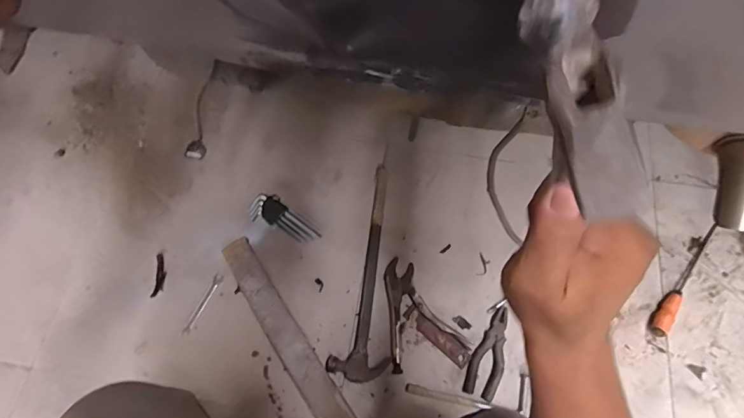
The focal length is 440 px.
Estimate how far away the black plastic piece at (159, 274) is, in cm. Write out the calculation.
Edge pixels: (161, 251), (154, 297)
Physical size across the view ~ 9.7 cm
Size in pixels = sqrt((161 - 154)**2 + (297 - 251)**2) = 47 px
Depth = focal length * physical size / size in pixels = 440 * 9.7 / 47 = 90.8 cm
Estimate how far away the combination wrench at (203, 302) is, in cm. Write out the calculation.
Edge pixels: (221, 274), (186, 333)
Physical size across the view ~ 14.0 cm
Size in pixels = sqrt((221 - 186)**2 + (333 - 274)**2) = 69 px
Depth = focal length * physical size / size in pixels = 440 * 14.0 / 69 = 89.3 cm
